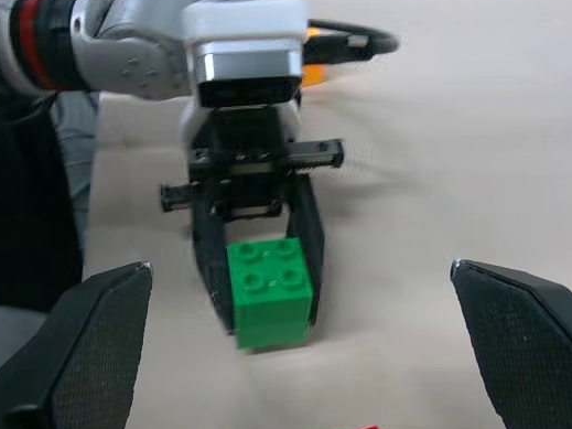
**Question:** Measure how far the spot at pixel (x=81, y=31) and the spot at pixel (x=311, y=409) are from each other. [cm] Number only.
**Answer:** 23.3

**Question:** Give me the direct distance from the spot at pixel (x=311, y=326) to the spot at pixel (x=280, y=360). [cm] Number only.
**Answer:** 2.2

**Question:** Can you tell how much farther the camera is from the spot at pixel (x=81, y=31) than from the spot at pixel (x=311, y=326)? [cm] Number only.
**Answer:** 3.4

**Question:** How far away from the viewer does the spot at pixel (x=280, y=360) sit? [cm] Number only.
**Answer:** 19.7

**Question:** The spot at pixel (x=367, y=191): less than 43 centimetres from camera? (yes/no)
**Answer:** yes

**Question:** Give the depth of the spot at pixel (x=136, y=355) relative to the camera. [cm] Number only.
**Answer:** 8.4

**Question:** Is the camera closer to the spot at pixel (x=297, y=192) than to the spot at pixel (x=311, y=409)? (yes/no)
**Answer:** no

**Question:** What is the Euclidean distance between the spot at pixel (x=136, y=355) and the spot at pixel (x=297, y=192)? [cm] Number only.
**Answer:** 15.0

